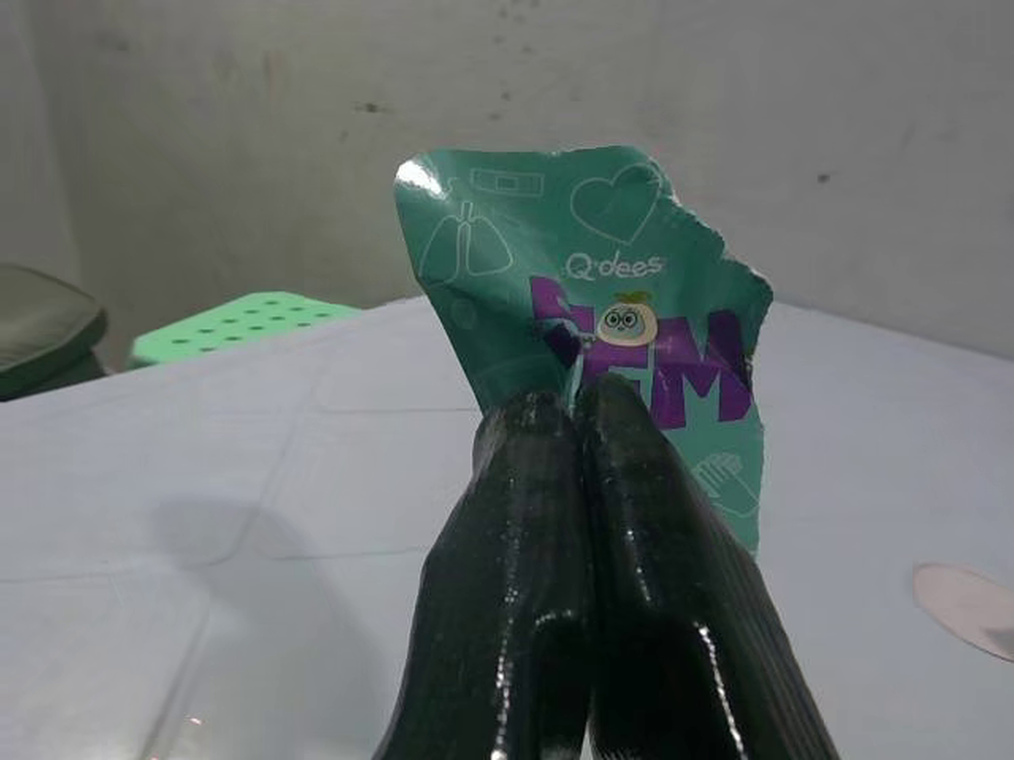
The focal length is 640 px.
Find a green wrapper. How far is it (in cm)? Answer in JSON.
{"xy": [612, 341], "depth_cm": 12.2}
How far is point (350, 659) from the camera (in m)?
0.190
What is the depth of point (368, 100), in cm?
85.6
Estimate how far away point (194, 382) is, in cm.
33.0
